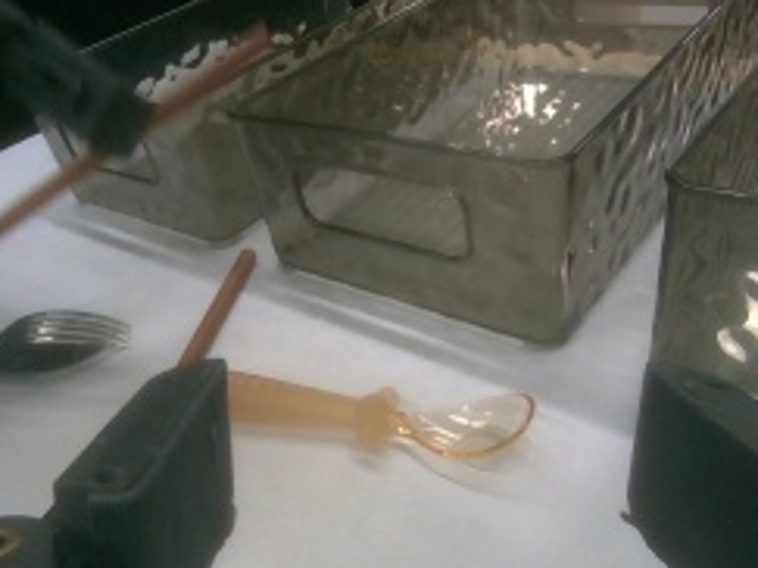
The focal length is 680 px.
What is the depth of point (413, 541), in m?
0.20
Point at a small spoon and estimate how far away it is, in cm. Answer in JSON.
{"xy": [469, 429], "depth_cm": 23.3}
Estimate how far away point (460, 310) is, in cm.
27.0
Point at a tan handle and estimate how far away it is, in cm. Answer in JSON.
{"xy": [266, 401], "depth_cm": 24.9}
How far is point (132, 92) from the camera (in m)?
0.22
